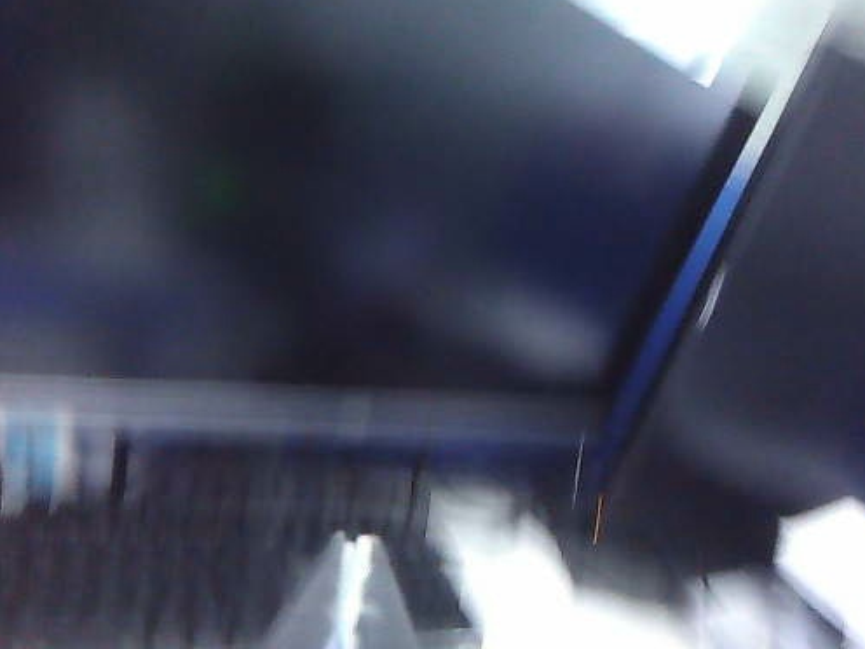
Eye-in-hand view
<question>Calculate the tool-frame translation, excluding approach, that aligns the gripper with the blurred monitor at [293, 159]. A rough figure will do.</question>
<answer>7 cm to the left, then 11 cm down</answer>
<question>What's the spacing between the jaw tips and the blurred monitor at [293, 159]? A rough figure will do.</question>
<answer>38 cm</answer>
